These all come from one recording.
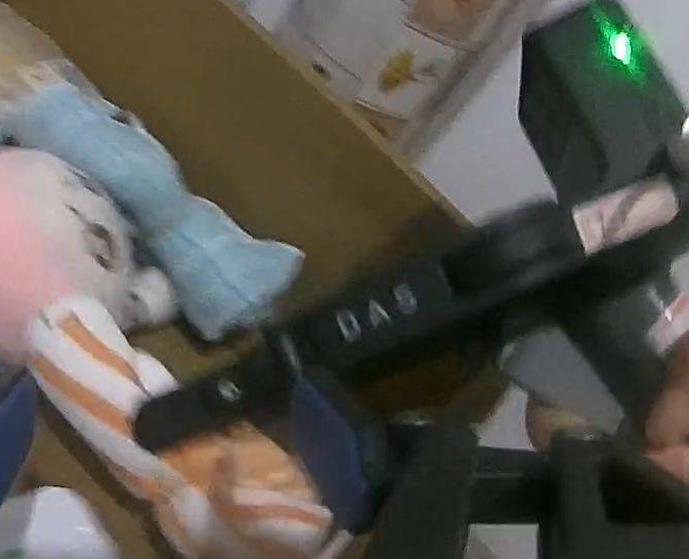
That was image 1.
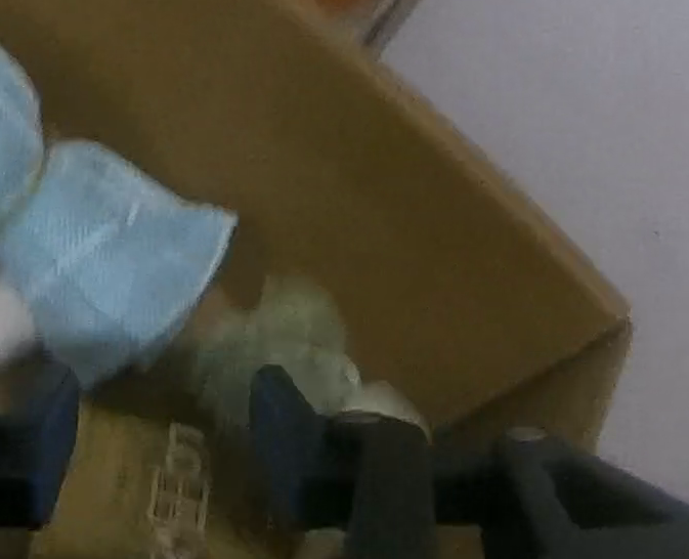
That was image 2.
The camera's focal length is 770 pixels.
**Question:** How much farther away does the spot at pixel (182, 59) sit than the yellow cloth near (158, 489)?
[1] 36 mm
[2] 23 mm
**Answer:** 1

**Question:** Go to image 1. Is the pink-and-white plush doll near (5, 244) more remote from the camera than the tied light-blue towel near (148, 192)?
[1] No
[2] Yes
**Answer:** 1

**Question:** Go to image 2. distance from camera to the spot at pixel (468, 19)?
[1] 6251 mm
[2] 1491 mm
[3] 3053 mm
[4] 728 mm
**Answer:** 4

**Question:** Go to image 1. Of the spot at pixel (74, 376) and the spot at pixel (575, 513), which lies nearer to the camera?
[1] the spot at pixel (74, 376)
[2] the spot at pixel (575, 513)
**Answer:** 2

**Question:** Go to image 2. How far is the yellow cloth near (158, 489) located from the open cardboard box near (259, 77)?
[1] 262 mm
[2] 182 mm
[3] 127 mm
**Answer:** 3

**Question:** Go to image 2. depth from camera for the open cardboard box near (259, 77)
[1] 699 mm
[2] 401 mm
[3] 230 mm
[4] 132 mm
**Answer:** 3

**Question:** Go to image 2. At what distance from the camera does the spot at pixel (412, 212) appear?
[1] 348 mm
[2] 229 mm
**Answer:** 2

